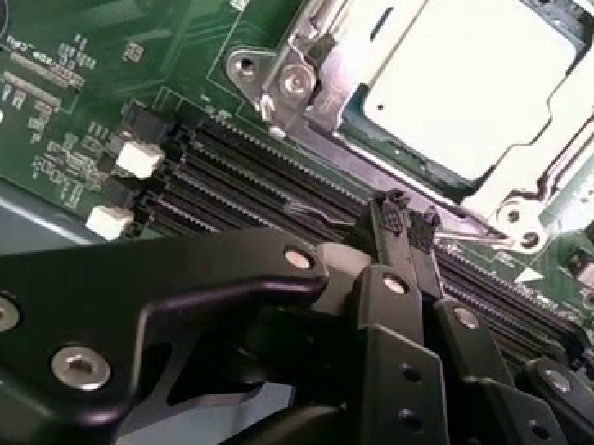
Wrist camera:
which one is more distant the point at x=355, y=120 or the point at x=246, y=342 Answer: the point at x=355, y=120
If I'm looking through this camera, how far away is the point at x=568, y=311? Answer: 19.8 cm
Can you tell if the point at x=380, y=211 is more than 8 cm away from the camera? Answer: yes
The point at x=246, y=342 from the point at x=355, y=120, distance? Answer: 8.1 cm
How far into the scene is the point at x=213, y=40, counting from the camera? Answer: 16.6 cm
Give an estimate of the distance between the point at x=568, y=311 and the point at x=380, y=211. Answer: 8.7 cm
Depth of the point at x=259, y=128 from the viewer? Answer: 17.6 cm
